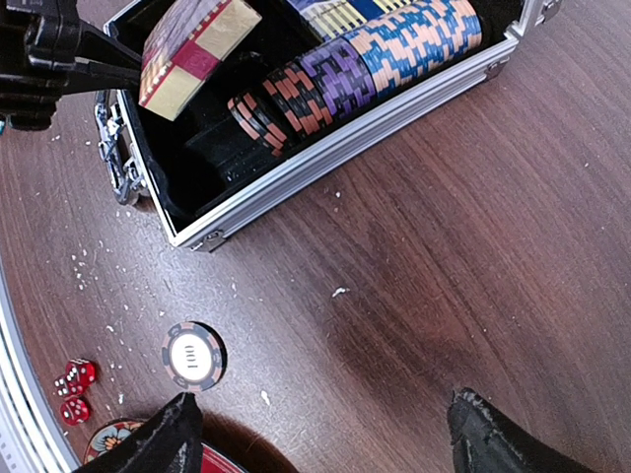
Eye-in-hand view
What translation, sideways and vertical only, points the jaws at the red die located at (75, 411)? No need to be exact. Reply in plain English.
Needs 170 mm left and 91 mm down to point at the red die located at (75, 411).

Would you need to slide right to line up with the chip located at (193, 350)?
no

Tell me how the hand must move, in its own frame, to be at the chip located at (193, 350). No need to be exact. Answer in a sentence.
The gripper should go 71 mm left, 38 mm down and 65 mm forward.

